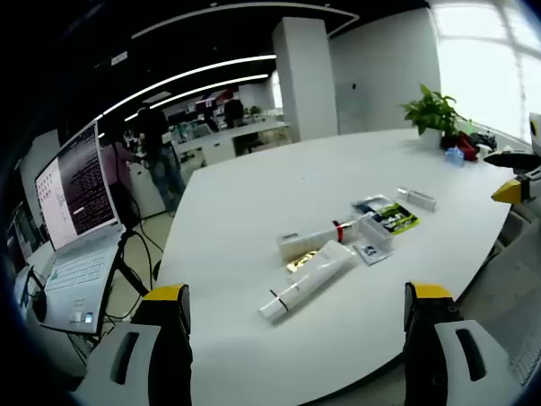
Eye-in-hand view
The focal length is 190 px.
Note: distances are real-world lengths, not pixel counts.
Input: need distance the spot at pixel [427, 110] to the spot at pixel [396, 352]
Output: 112.1 centimetres
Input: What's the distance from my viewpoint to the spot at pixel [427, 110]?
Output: 67.9 centimetres
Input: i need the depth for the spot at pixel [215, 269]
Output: 36.8 centimetres
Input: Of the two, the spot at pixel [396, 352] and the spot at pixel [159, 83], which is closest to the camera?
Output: the spot at pixel [396, 352]
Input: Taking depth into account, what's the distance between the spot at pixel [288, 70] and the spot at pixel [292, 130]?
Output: 99.4 centimetres
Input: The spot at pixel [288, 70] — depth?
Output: 229.7 centimetres
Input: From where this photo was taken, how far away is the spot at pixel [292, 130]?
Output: 290.2 centimetres
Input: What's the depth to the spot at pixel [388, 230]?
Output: 34.8 centimetres
